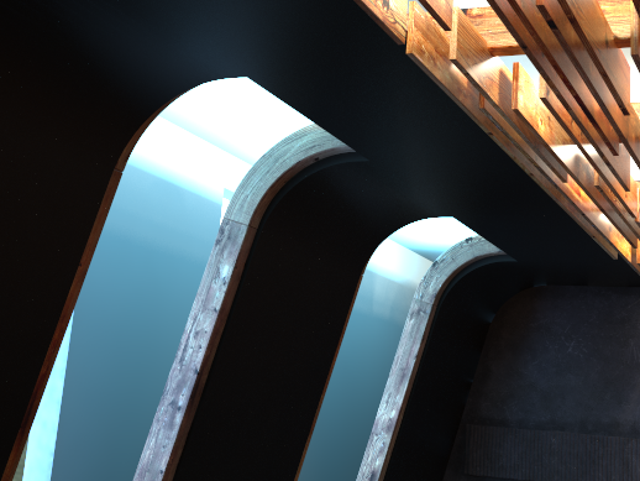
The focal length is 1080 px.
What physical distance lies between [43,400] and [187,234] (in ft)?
5.65

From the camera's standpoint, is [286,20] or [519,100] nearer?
[286,20]

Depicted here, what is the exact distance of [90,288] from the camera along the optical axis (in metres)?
6.76

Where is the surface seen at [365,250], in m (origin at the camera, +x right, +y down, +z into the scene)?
(0.31, 0.06, 7.47)

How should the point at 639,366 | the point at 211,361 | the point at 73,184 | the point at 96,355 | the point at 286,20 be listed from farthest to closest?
the point at 639,366 > the point at 96,355 > the point at 211,361 > the point at 73,184 > the point at 286,20

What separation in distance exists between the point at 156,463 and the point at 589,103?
3.16 metres

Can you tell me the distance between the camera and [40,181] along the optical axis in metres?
4.49

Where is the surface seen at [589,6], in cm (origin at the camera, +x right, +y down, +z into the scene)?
(92, -79, 365)

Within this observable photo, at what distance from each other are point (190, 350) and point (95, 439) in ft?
3.77

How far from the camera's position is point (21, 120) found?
4287mm

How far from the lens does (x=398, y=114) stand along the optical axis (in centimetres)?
509

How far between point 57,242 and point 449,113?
1862mm

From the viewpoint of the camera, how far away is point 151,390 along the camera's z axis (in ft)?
24.3

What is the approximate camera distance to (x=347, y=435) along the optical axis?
34.5 ft

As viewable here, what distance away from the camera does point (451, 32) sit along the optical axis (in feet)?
12.8

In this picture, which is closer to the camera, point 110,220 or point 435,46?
point 435,46

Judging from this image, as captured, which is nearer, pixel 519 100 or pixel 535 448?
pixel 519 100

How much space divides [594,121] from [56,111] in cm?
224

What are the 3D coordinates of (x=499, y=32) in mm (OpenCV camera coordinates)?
(713, -821, 4258)

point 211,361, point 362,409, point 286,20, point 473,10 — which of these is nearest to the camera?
point 286,20

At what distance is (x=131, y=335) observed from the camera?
7180 mm

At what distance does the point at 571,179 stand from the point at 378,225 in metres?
1.60

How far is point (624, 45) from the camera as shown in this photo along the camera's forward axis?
13.5ft
